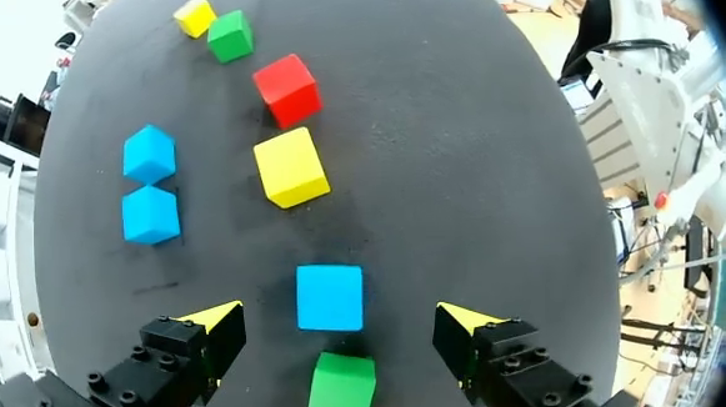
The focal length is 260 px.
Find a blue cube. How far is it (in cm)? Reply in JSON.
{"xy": [331, 297], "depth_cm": 11.7}
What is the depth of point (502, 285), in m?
0.136
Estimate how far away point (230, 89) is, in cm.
17.8
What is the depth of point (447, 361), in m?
0.086
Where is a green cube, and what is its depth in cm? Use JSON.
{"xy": [341, 388], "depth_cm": 10.8}
